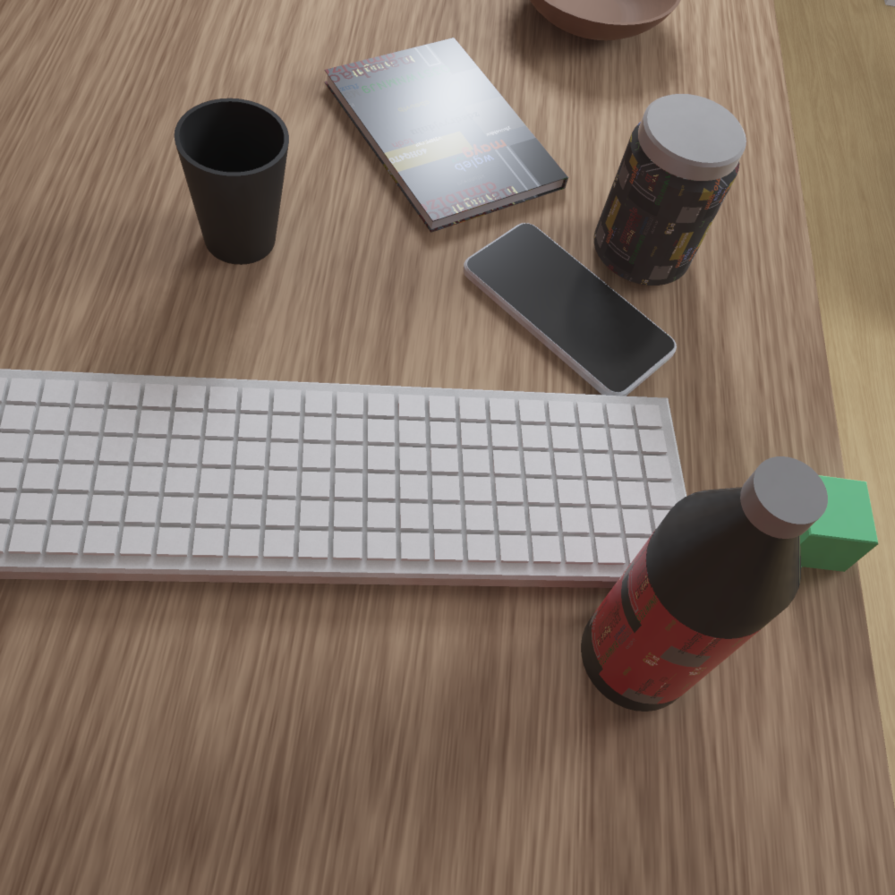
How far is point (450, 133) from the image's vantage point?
0.719m

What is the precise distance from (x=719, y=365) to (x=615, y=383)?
0.278 ft

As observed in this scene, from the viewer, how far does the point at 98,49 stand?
2.401 feet

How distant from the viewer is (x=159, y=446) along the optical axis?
1.777 feet

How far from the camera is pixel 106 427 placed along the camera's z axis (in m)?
0.543

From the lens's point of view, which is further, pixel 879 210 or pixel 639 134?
pixel 879 210

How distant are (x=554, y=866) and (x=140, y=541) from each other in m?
0.274

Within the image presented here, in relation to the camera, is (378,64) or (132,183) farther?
(378,64)

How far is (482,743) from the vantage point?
1.627 feet

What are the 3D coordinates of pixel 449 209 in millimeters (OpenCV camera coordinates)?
(2, -171, 677)

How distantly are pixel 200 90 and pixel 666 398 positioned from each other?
0.427 meters

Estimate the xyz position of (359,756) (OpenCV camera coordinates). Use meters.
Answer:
(-0.045, 0.159, 0.484)

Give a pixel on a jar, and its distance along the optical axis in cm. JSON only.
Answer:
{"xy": [669, 188], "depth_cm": 59.8}

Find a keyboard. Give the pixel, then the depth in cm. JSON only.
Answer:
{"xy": [326, 481], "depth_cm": 54.4}

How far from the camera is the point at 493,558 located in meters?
0.533

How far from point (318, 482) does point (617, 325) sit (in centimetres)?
24.2

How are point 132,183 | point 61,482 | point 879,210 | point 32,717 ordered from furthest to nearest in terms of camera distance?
1. point 879,210
2. point 132,183
3. point 61,482
4. point 32,717

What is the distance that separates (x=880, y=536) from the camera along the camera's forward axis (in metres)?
1.495

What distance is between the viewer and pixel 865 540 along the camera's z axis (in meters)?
0.544
